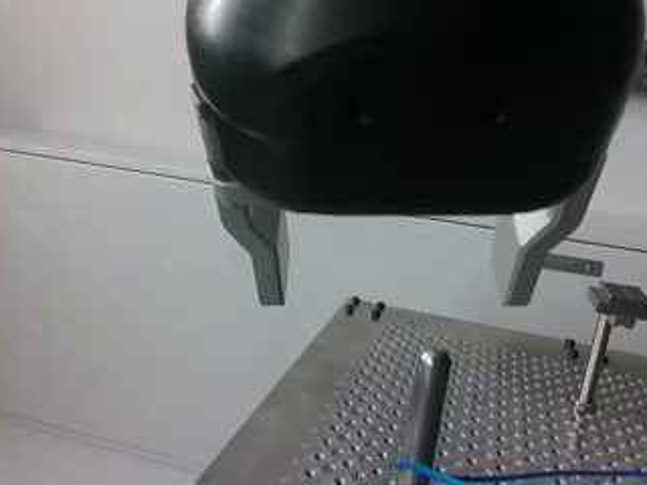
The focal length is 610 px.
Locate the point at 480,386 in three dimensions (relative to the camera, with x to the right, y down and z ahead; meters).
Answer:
(0.139, 0.128, 0.535)

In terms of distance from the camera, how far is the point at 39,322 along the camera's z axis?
4.785 feet

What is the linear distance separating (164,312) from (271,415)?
95.5 centimetres

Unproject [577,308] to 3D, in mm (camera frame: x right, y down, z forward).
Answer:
(452, 117, 1076)

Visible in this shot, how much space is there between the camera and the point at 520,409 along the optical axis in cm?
50.3

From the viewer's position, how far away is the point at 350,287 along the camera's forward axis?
3.982 ft

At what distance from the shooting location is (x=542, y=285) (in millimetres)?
1086

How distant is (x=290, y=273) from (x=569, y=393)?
2.514 feet

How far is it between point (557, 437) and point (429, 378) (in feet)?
1.022

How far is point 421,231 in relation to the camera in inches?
45.05

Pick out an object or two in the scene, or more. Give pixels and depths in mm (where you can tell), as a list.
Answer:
- blue cable (540, 473)
- clip-headed post (597, 350): 504 mm
- upright post (429, 403): 208 mm

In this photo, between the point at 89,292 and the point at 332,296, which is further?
the point at 89,292

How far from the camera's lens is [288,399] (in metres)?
0.480

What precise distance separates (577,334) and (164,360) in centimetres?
87.3

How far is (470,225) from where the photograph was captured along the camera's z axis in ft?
3.656

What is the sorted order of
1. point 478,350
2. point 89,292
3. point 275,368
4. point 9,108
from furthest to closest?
point 9,108 → point 89,292 → point 275,368 → point 478,350

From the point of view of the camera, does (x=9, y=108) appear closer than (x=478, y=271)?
No

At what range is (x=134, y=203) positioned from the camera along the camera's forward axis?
51.54 inches
